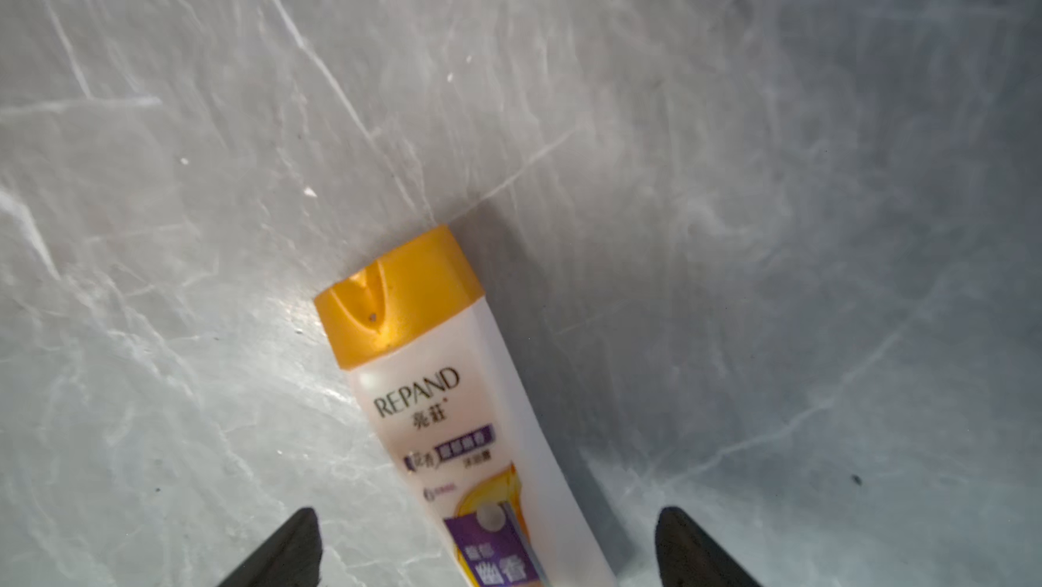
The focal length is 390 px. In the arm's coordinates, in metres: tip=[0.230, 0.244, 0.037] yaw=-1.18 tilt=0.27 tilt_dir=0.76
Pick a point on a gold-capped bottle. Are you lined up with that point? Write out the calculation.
Gold-capped bottle: pixel (472, 448)
Spot straight below the gripper: (490, 528)
Gap right in the image: about -0.004 m
Gap up in the image: about 0.019 m
Image right, in the arm's axes = (cos(yaw), sin(yaw)) = (cos(-1.18), sin(-1.18)) = (0.381, -0.925)
Image up, in the arm's axes = (-sin(yaw), cos(yaw)) = (0.925, 0.381)
Move = gap right * image right + gap up * image up = -0.004 * (0.381, -0.925) + 0.019 * (0.925, 0.381) = (0.016, 0.011) m
Target = tip + move = (0.230, 0.244) + (0.016, 0.011) = (0.246, 0.255) m
Length of the move = sqrt(0.016^2 + 0.011^2) = 0.019 m
Lined up (within 0.02 m)? 0.019 < 0.02, so yes
